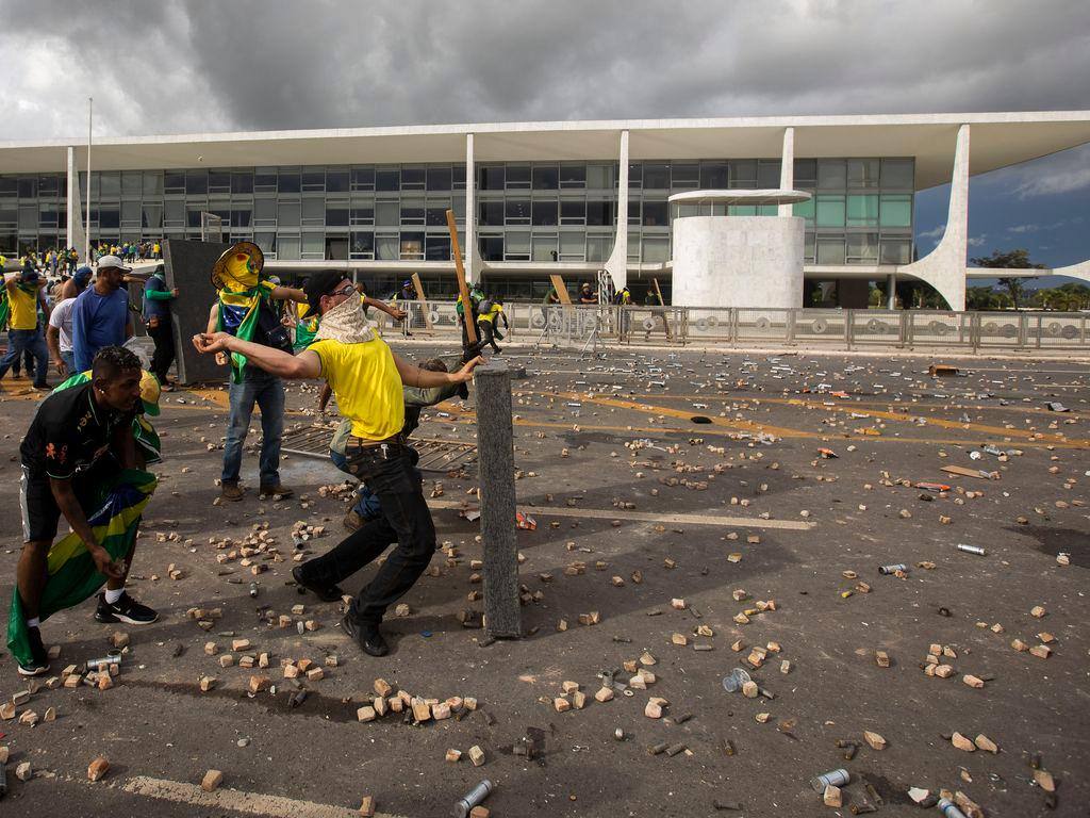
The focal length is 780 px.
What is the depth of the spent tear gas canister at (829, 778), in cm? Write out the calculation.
Endpoints: (812, 784), (850, 774)
True size ~ 14.2 cm
Size in the image = sqrt((850 - 812)**2 + (784 - 774)**2) = 39 px
Distance = focal length * true size / size in the image = 780 * 14.2 / 39 = 284.0 cm
